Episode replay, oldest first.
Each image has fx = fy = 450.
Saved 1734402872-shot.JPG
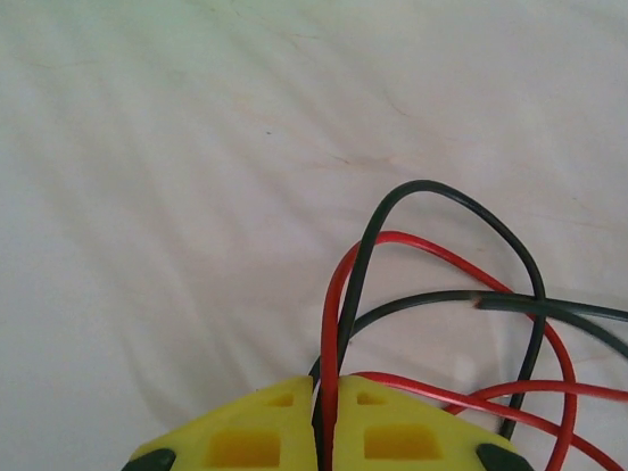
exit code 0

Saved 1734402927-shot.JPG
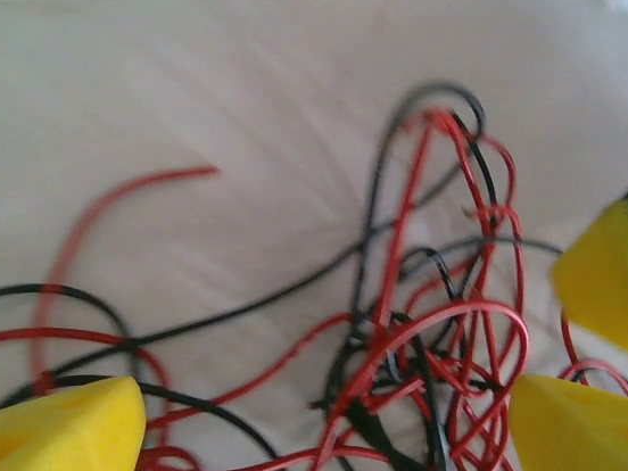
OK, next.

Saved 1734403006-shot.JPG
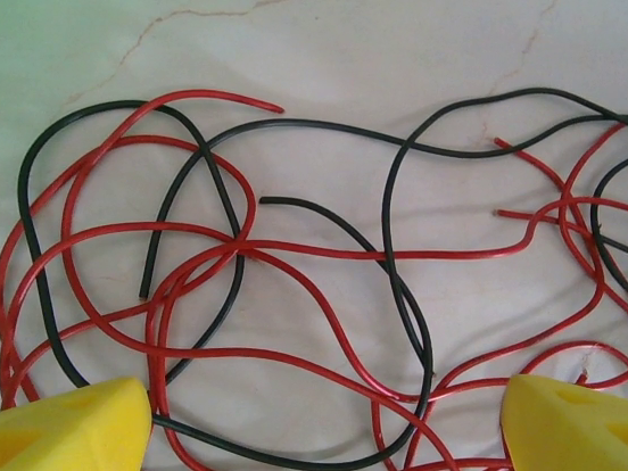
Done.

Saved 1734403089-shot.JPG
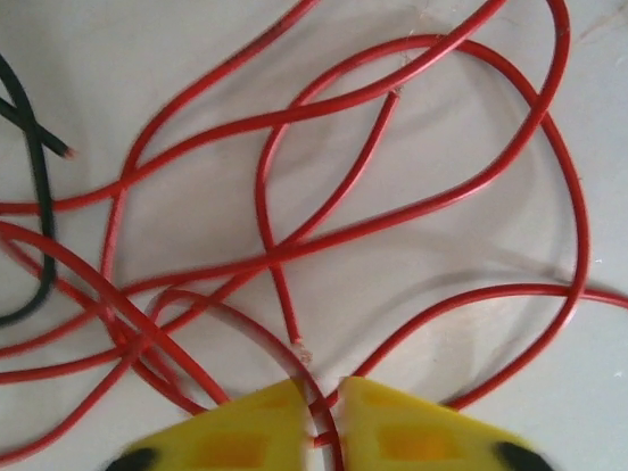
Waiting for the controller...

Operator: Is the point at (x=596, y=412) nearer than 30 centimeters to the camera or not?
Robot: Yes
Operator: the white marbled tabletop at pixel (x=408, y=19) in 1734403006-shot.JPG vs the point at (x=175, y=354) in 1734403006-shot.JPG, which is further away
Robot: The white marbled tabletop at pixel (x=408, y=19) in 1734403006-shot.JPG
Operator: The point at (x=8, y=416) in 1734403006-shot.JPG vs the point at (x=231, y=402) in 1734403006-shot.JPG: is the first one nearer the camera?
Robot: Yes
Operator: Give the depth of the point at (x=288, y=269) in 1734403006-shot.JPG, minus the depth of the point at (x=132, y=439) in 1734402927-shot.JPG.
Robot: 8.6 centimeters
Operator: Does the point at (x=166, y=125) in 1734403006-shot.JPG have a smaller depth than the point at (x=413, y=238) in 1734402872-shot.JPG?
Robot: No
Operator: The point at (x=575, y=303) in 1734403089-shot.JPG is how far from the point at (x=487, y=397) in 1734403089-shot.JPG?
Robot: ~3.8 centimeters
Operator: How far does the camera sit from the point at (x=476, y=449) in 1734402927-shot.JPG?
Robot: ~18.6 centimeters
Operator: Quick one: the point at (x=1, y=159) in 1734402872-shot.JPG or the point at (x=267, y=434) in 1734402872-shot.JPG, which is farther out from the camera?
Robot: The point at (x=1, y=159) in 1734402872-shot.JPG
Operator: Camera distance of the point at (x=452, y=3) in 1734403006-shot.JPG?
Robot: ~22.6 centimeters
